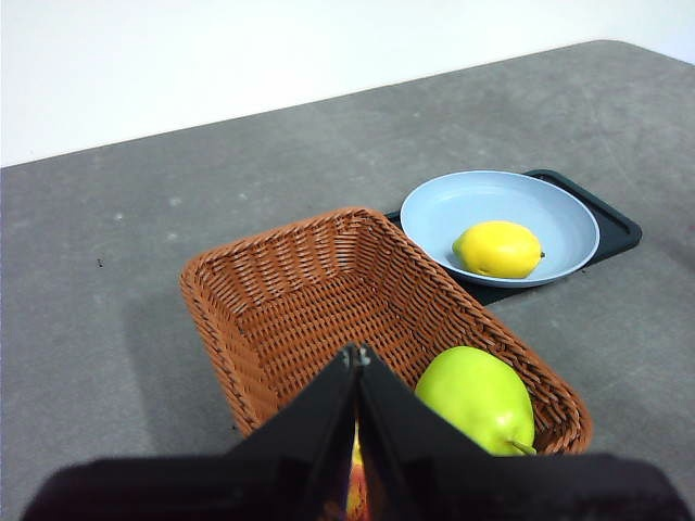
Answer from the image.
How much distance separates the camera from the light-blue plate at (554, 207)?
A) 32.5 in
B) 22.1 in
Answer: B) 22.1 in
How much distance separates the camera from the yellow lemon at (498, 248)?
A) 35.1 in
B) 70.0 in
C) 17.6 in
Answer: C) 17.6 in
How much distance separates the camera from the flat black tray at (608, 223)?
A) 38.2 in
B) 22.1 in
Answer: B) 22.1 in
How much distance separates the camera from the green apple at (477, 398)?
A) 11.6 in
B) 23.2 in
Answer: A) 11.6 in
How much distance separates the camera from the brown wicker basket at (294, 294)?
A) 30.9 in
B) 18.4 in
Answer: B) 18.4 in
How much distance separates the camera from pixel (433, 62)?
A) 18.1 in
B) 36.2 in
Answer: B) 36.2 in
